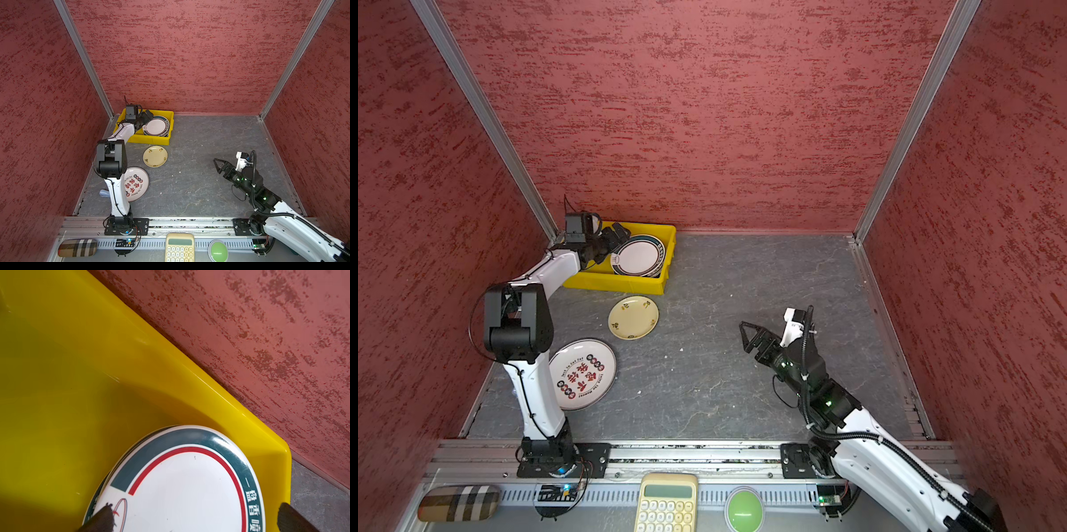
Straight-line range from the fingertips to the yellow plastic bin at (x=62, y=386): 18.0 centimeters.
